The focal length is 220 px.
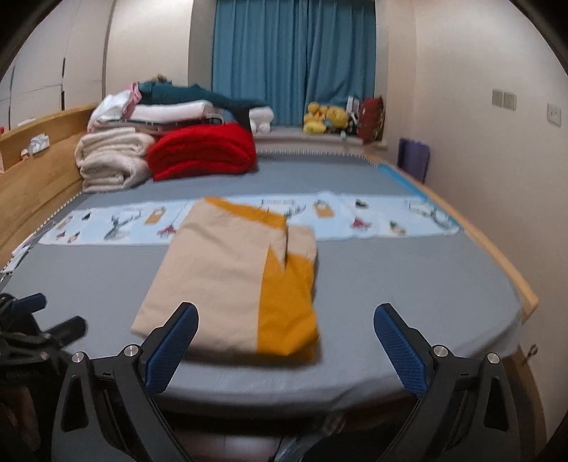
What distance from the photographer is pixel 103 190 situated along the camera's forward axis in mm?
937

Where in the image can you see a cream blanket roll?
(109, 160)

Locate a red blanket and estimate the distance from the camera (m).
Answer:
(202, 151), 0.959 m

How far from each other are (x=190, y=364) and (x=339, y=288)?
0.327 m

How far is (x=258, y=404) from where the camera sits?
259 mm

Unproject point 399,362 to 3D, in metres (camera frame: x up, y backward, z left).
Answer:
(-0.056, -0.080, -0.053)

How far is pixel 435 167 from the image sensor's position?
1.201 meters

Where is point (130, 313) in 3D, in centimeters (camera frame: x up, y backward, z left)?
(-15.1, -35.7, 32.5)

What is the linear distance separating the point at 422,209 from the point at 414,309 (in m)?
0.587

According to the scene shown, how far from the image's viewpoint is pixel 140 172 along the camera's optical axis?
0.929m

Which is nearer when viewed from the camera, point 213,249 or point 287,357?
point 287,357

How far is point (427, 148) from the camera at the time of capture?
1.199 m

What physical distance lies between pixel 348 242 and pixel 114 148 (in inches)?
50.28

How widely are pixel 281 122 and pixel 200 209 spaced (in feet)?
6.109

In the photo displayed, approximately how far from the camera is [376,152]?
1.519m

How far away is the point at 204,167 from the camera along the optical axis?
100.9 centimetres

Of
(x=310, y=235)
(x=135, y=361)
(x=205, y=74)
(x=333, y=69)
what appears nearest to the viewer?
(x=135, y=361)

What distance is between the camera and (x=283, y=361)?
0.308 meters

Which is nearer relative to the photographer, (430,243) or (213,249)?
(213,249)
